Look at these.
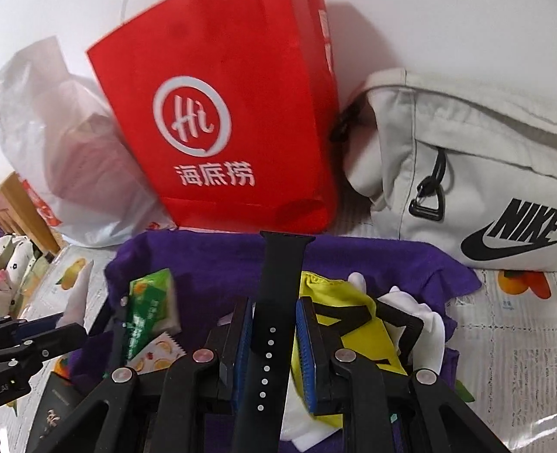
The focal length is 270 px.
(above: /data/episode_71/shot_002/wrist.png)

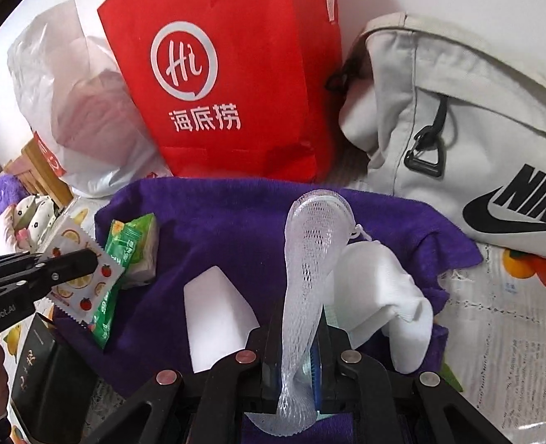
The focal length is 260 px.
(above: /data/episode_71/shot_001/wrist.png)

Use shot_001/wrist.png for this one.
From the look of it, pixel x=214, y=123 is 23.9 centimeters from the camera.
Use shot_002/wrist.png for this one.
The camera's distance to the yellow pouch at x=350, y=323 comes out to 16.8 centimeters.
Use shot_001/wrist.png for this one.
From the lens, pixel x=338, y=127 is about 25.8 centimeters away.
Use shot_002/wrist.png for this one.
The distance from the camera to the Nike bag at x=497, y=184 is 16.3 centimeters.
